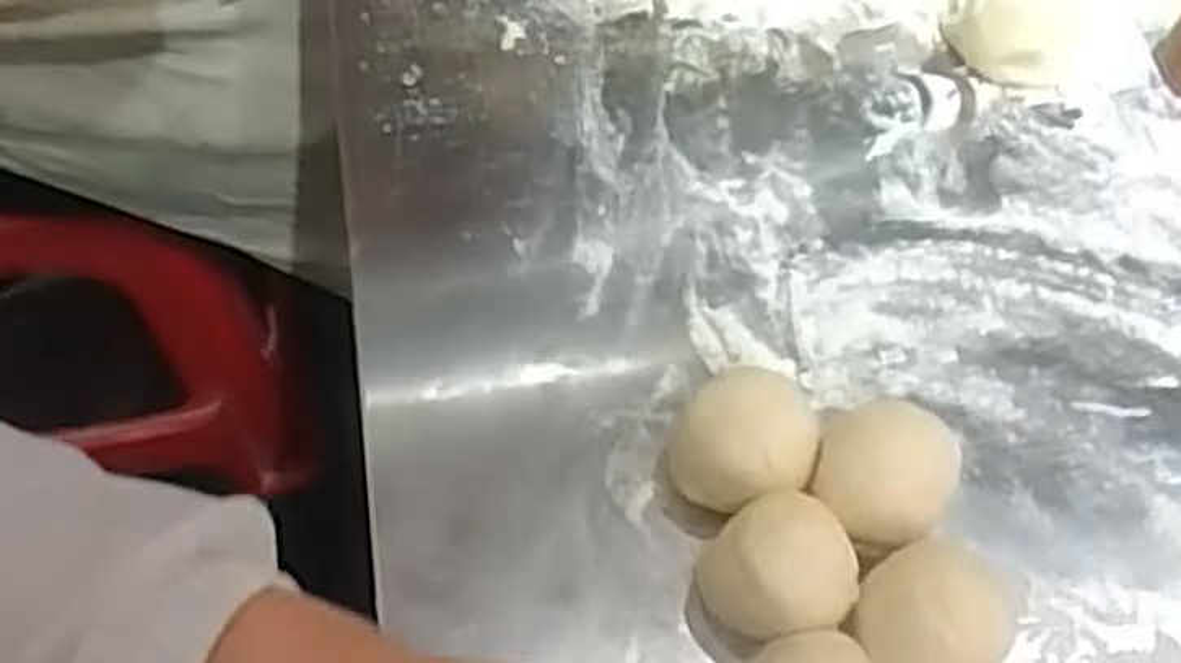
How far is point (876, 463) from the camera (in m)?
0.432
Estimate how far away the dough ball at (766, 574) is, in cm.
43.6
